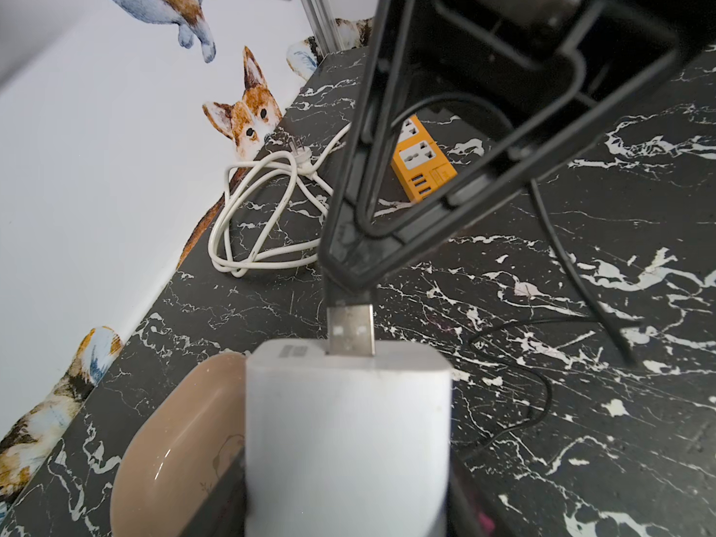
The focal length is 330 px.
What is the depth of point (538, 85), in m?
0.07
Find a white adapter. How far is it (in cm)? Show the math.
Pixel: (347, 447)
Endpoints: (245, 433), (450, 433)
Size in the image = 450 − 245 = 205 px
Actual size ≈ 4.6 cm
Distance = focal length × actual size / size in the image = 330 × 4.6 / 205 = 7.4 cm
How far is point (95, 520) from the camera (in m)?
0.32
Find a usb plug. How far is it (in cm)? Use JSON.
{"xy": [351, 329], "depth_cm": 7.9}
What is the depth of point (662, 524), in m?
0.19
